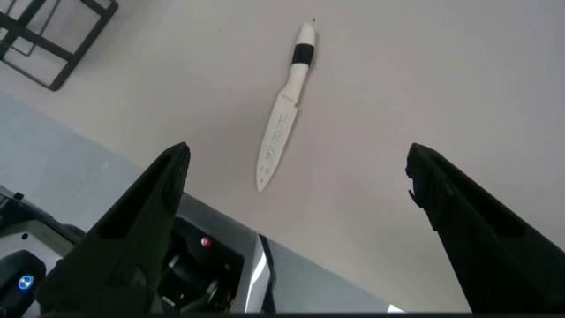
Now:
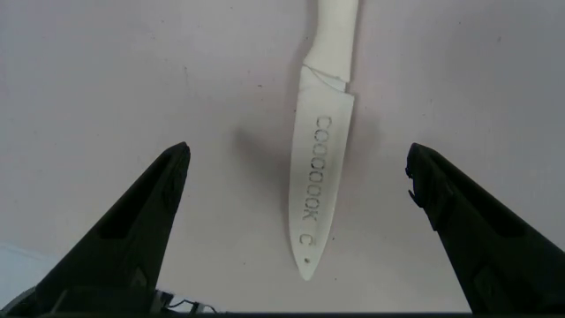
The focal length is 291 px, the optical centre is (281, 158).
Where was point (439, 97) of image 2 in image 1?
[341, 115]
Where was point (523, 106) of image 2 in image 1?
[378, 125]
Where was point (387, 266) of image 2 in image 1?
[306, 197]
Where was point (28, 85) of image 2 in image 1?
[160, 78]
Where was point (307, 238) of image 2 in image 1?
[265, 169]
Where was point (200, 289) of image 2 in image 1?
[203, 196]
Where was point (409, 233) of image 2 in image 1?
[320, 179]
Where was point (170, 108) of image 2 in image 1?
[221, 98]
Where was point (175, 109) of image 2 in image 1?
[222, 100]
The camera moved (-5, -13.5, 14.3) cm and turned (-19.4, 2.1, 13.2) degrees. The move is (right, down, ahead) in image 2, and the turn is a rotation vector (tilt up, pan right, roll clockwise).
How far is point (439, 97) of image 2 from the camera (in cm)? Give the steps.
In image 1: (341, 115)
Lens distortion: small
Without the rotation = (341, 115) rotated by (19.4, -2.1, -13.2) degrees = (312, -8)
Parallax in x = 312 - 439 = -127 px
Pixels from centre = 312 - 281 = 31 px
Depth = (focal length * move right - pixels from centre * move ahead) / parallax = (291 * (-5) - 31 * 14.3) / (-127) = (-1455 - 443.3) / (-127) = -1898.3 / (-127) = 14.9 cm
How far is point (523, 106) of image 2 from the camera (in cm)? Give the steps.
In image 1: (378, 125)
Lens distortion: small
Without the rotation = (378, 125) rotated by (19.4, -2.1, -13.2) degrees = (354, -5)
Parallax in x = 354 - 523 = -169 px
Pixels from centre = 354 - 281 = 73 px
Depth = (focal length * move right - pixels from centre * move ahead) / parallax = (291 * (-5) - 73 * 14.3) / (-169) = (-1455 - 1043.9) / (-169) = -2498.9 / (-169) = 14.8 cm
